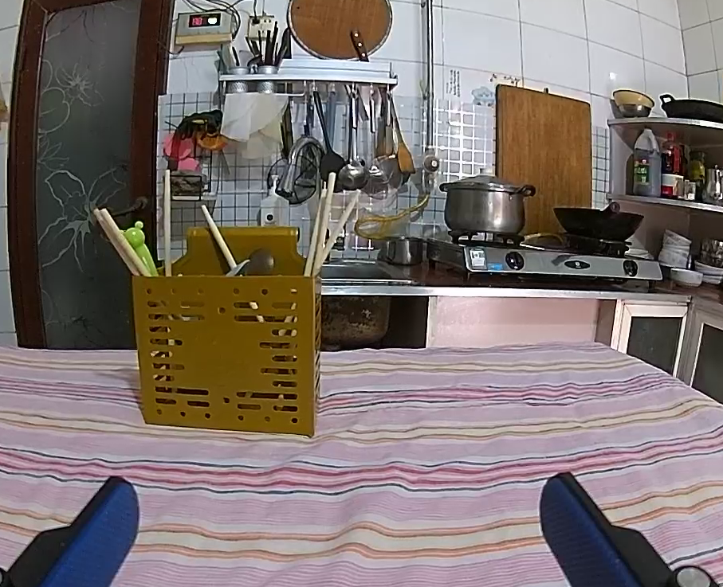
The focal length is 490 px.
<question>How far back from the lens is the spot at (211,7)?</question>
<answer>1.497 m</answer>
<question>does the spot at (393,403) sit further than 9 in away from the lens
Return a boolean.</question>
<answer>True</answer>
